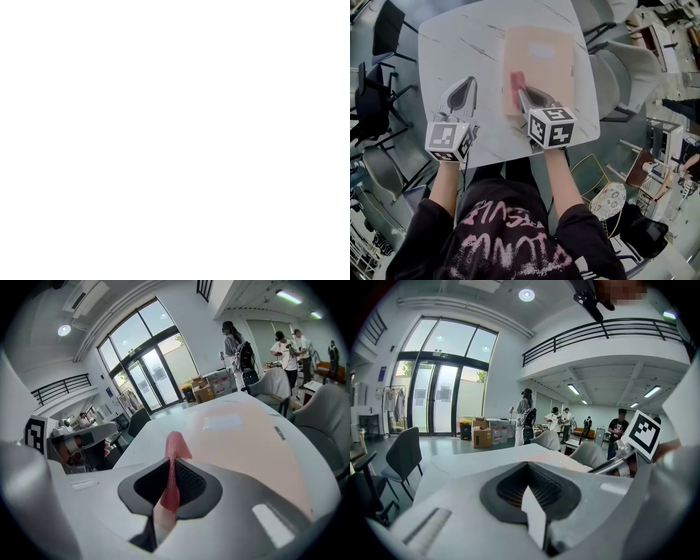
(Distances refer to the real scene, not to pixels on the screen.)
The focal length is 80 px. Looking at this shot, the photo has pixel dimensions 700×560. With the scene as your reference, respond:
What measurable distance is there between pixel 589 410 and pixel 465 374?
6.574m

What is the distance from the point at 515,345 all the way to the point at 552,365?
2.151 m

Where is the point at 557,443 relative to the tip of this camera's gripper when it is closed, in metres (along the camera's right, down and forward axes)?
(0.413, 0.240, 0.918)

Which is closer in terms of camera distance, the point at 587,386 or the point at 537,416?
the point at 587,386

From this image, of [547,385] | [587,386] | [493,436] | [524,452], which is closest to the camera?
[524,452]

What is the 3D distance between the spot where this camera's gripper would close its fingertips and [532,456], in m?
0.382

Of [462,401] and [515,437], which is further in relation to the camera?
[515,437]

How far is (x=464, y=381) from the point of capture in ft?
7.076

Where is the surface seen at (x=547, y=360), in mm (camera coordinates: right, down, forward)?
(601, -1695, 1957)

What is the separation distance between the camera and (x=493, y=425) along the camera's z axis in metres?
2.423

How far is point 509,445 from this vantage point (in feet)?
7.809

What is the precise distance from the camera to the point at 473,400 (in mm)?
2440

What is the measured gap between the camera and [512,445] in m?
2.408

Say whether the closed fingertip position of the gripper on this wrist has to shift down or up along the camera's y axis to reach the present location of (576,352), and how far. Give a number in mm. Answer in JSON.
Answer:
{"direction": "up", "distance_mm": 1620}

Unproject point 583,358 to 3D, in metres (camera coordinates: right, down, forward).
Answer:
(1.215, -1.343, 1.293)

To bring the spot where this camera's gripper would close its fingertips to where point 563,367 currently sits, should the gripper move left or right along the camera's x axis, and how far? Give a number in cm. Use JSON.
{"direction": "right", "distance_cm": 96.0}

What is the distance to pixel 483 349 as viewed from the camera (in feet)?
7.284

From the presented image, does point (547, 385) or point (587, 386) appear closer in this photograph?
point (587, 386)

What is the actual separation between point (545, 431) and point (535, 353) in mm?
3005

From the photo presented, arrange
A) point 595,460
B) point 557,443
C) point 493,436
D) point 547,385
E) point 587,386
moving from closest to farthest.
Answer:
point 595,460 → point 557,443 → point 493,436 → point 587,386 → point 547,385

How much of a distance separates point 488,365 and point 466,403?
155.2cm

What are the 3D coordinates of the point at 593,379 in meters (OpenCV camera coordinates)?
(2.251, -1.423, 2.149)

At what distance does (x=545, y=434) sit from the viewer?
4.060 feet

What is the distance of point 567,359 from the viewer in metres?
1.557

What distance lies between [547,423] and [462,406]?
4.097 metres

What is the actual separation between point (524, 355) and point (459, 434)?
12.698 feet

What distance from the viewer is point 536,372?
90.29 inches
